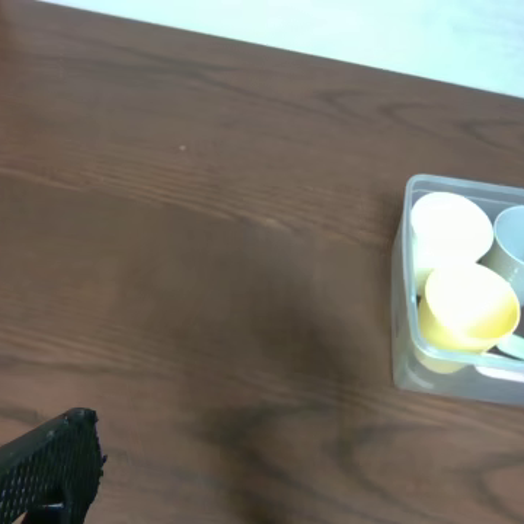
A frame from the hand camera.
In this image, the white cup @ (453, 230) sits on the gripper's right.
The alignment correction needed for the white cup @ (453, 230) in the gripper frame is 0.123 m right and 0.089 m down.
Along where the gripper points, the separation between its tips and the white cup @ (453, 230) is 0.323 m.
